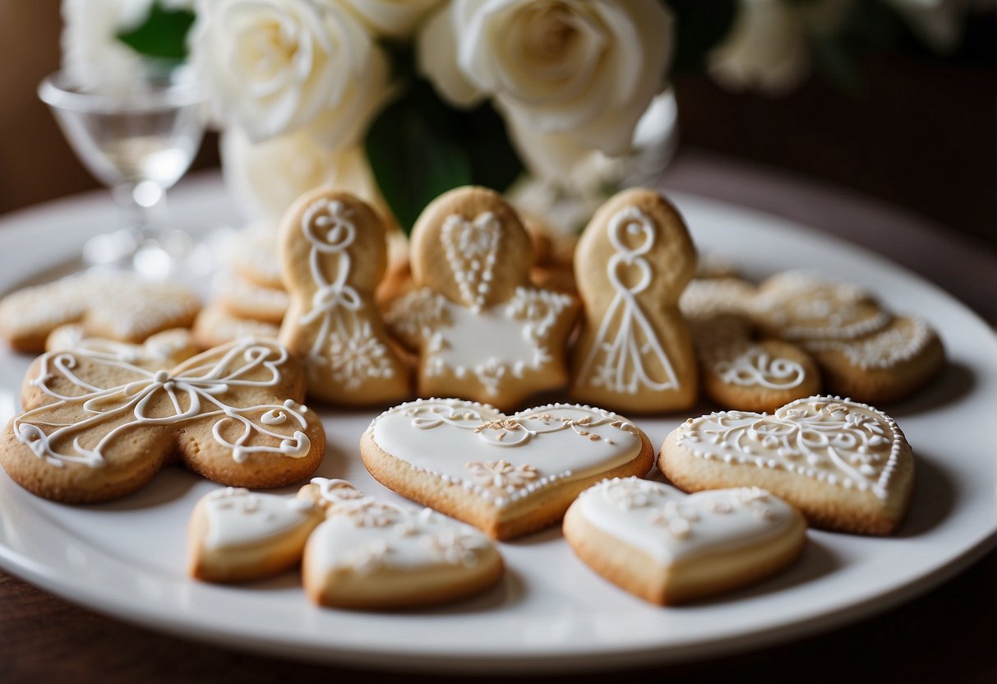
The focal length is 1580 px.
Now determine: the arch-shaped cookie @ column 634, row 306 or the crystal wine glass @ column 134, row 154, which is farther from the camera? The crystal wine glass is further away.
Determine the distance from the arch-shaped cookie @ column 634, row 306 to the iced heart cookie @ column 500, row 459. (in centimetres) My estimate is 7.8 centimetres.
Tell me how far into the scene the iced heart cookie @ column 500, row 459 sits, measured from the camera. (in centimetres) It's 42.2 centimetres away.
